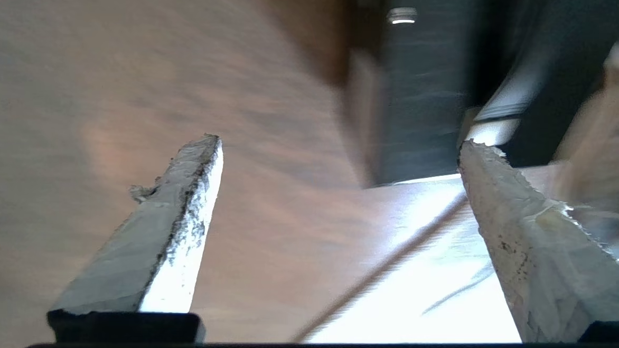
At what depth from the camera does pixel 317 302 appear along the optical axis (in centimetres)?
65.0

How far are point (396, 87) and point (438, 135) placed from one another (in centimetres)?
5.5

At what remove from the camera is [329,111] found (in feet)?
1.281

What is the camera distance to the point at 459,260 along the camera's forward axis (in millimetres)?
613

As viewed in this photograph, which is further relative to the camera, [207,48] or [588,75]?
[207,48]

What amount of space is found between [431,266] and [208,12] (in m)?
0.547

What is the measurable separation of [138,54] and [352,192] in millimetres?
304

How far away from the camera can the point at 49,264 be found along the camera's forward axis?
1.599 ft

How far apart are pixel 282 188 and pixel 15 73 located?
0.302 m

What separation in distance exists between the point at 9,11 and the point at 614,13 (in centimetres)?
46.4

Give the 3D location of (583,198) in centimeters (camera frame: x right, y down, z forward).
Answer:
(43.9, 4.0, 53.1)

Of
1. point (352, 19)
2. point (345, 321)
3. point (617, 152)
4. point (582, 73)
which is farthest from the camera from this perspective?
point (345, 321)

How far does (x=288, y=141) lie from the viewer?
1.339 feet

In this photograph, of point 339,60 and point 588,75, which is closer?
point 588,75

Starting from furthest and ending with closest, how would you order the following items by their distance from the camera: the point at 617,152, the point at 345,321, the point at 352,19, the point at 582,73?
the point at 345,321, the point at 617,152, the point at 352,19, the point at 582,73

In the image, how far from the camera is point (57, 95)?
340mm

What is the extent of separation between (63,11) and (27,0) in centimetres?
2.6

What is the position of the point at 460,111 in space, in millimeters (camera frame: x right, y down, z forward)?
(109, -45, 242)

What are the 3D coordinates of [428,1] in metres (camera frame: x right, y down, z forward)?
(0.070, -0.101, 0.196)

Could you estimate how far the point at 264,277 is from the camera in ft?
1.887

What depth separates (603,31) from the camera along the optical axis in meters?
0.220

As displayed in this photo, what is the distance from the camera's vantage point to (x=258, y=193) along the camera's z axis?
454 mm

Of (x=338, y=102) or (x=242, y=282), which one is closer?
(x=338, y=102)
